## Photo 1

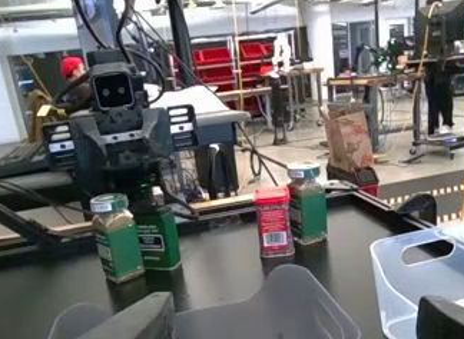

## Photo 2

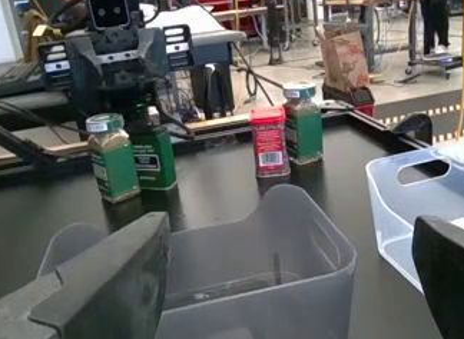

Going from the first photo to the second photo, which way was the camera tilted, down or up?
Down
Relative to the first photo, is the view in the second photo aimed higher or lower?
Lower
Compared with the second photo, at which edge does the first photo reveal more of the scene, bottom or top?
Top
